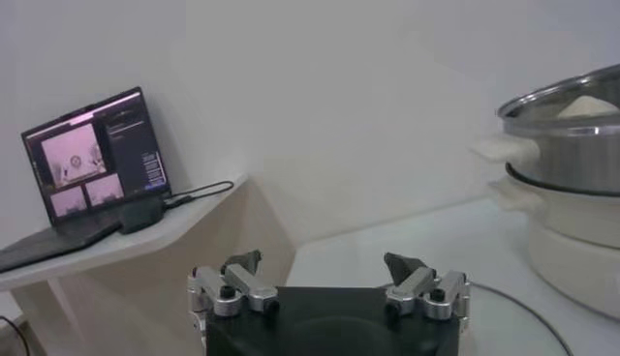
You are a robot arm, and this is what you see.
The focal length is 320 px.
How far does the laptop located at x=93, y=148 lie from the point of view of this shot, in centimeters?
I'd say 73.0cm.
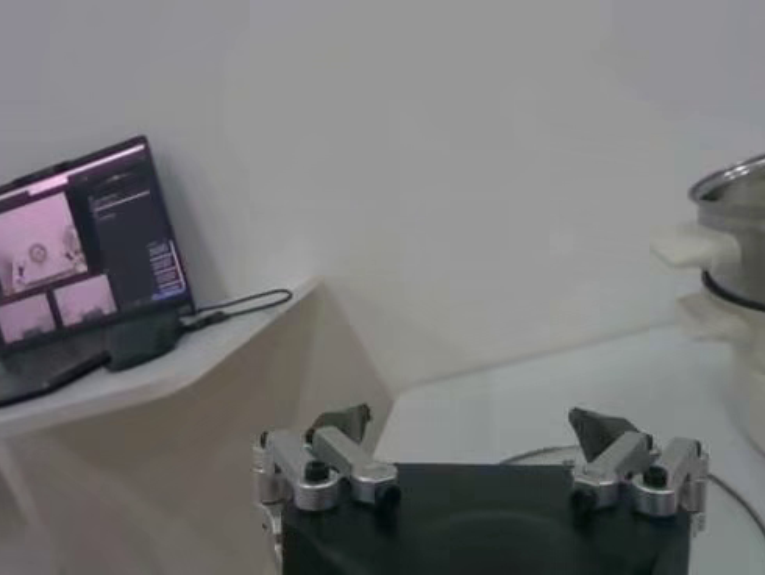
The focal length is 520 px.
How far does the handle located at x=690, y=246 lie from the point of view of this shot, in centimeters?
I'd say 37.4cm.
